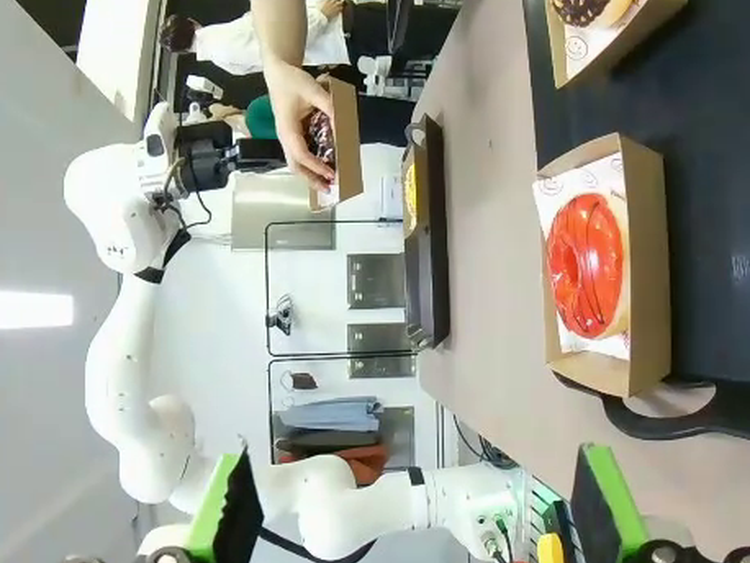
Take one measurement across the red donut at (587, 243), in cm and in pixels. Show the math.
True size: about 8.7 cm
Edge pixels: (584, 193), (589, 337)
Size in the image = sqrt((589 - 584)^2 + (337 - 193)^2) = 144 px
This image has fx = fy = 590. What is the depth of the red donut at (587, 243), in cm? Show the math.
Distance from the camera = focal length * true size / size in the image = 590 * 8.7 / 144 = 35.6 cm
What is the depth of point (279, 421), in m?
4.151
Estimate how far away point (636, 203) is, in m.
0.297
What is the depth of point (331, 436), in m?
4.069
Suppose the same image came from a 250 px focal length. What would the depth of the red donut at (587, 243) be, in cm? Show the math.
Distance from the camera = focal length * true size / size in the image = 250 * 8.7 / 144 = 15.1 cm
